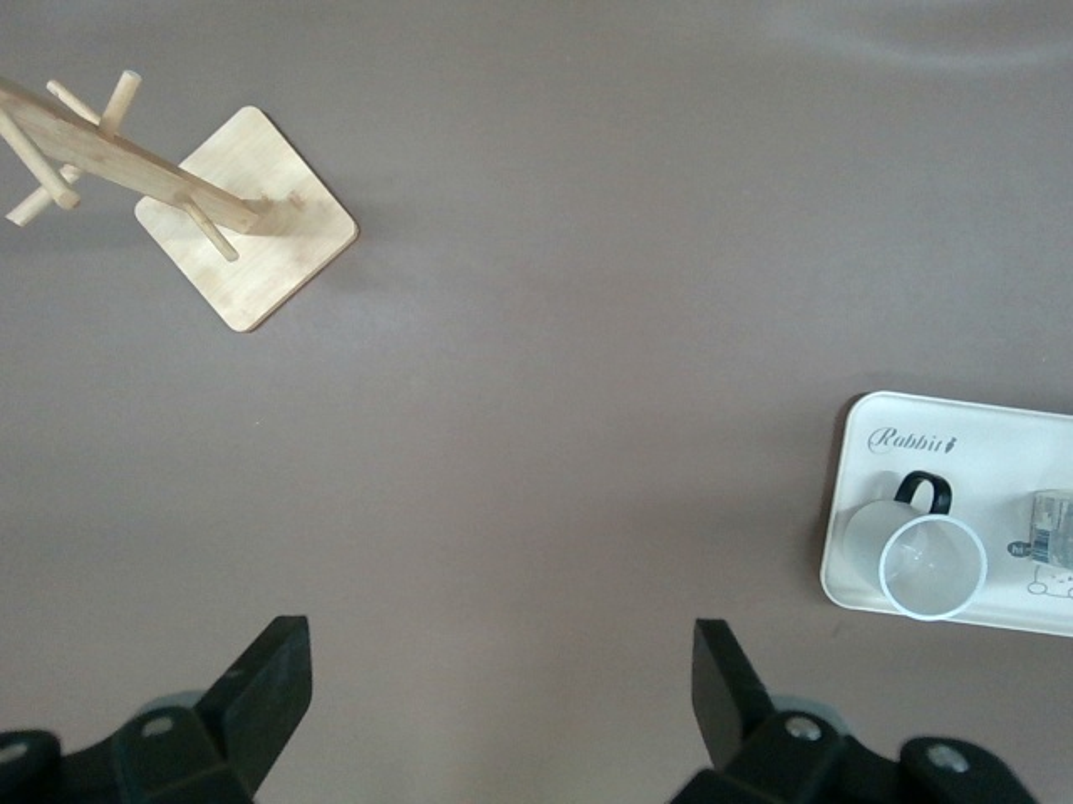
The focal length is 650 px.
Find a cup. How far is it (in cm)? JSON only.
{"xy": [926, 560], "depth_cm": 64.1}
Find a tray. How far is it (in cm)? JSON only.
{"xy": [1000, 456], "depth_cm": 64.6}
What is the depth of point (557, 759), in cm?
67.6
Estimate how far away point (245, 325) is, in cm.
63.6
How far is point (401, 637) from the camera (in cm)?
66.8
